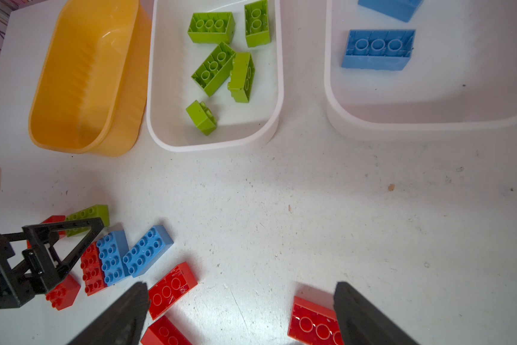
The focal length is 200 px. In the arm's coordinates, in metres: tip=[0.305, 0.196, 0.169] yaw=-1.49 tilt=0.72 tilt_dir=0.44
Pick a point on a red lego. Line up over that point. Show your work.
Red lego: at (314, 326)
Spot straight below the gripper: (275, 249)
Gap right in the image ≈ 0.038 m
Gap up in the image ≈ -0.065 m
Image right, in the arm's axes = (cos(yaw), sin(yaw)) = (cos(-1.49), sin(-1.49)) = (0.081, -0.997)
Image up, in the arm's axes = (-sin(yaw), cos(yaw)) = (0.997, 0.081)
Move = gap right · image right + gap up · image up = 0.038 · (0.081, -0.997) + (-0.065) · (0.997, 0.081) = (-0.062, -0.043) m
Target = tip + move = (0.305, 0.196) + (-0.062, -0.043) = (0.243, 0.153) m
Distance to move = √((-0.062)² + (-0.043)²) = 0.075 m
Lined up already (within 0.02 m)? 0.075 ≥ 0.02, so no
